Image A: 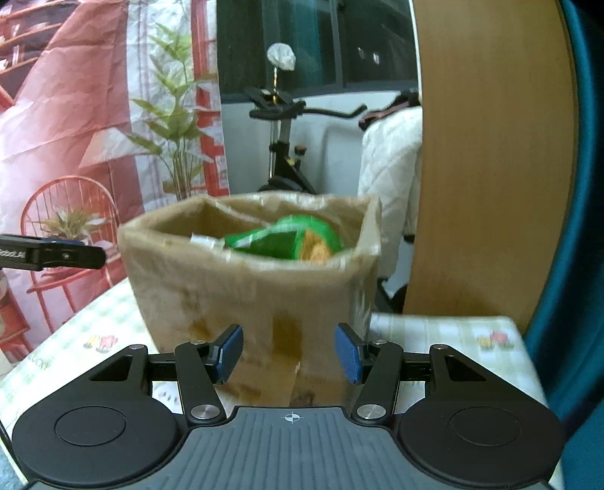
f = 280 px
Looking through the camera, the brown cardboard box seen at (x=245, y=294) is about 0.251 meters away.
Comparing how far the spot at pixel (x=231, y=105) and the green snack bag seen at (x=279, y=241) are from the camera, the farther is the spot at pixel (x=231, y=105).
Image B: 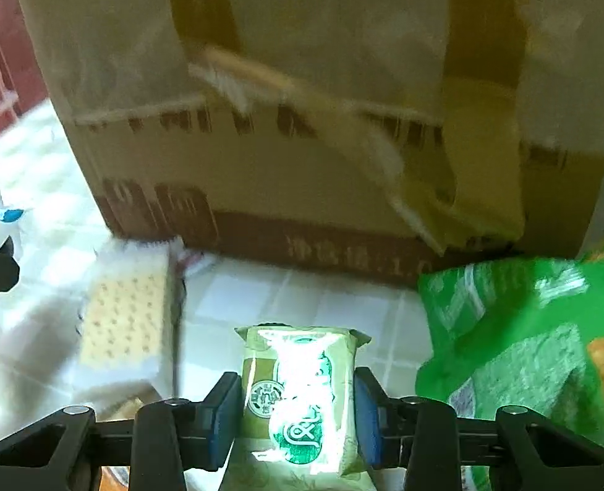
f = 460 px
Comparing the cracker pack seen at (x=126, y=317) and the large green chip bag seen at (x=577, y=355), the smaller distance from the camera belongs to the large green chip bag.
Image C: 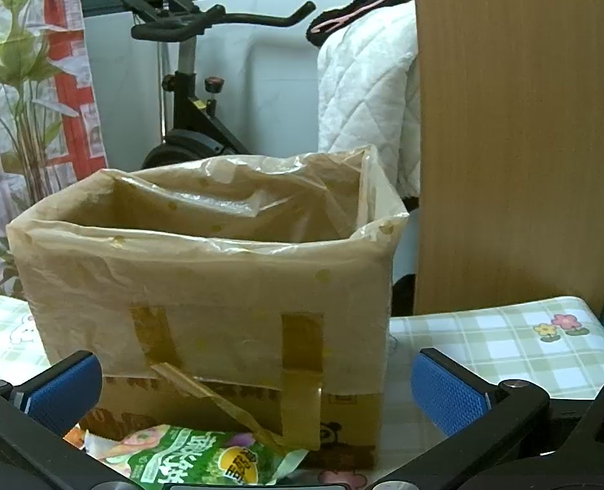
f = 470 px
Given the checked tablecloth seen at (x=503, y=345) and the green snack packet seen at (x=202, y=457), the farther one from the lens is the checked tablecloth.
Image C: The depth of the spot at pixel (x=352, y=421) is 0.360 meters.
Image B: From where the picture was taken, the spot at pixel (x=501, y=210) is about 0.138 meters away.
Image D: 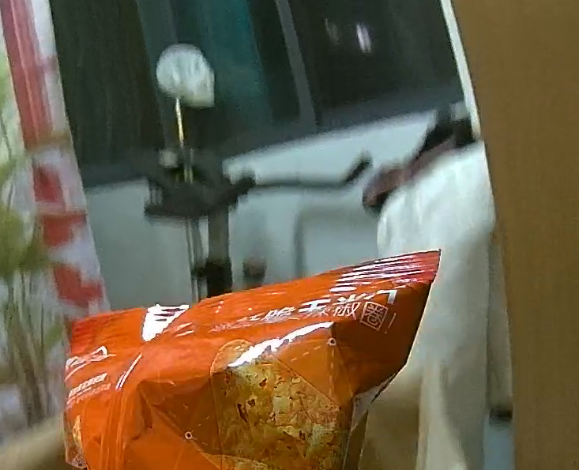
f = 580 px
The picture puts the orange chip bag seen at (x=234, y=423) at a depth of 0.104 meters.
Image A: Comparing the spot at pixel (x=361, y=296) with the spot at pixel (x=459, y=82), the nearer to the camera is the spot at pixel (x=361, y=296).
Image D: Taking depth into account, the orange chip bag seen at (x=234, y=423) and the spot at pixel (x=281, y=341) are 0.017 meters apart.
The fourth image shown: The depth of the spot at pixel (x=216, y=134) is 1.932 meters.
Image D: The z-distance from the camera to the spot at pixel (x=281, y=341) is 0.108 meters.
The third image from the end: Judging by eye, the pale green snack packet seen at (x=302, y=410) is 0.124 meters from the camera.
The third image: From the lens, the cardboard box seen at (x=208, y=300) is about 0.322 meters away.
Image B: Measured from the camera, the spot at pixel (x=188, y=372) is 0.226 meters away.
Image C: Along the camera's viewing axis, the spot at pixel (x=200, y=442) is 0.318 meters out.
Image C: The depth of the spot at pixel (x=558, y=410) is 0.082 meters.
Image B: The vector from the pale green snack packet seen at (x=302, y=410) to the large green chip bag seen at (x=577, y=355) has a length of 0.089 meters.
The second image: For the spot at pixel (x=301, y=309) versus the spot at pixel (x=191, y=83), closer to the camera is the spot at pixel (x=191, y=83).
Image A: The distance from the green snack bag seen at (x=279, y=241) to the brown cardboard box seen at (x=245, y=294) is 0.071 meters.
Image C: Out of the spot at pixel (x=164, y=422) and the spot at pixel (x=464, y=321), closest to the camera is the spot at pixel (x=164, y=422).
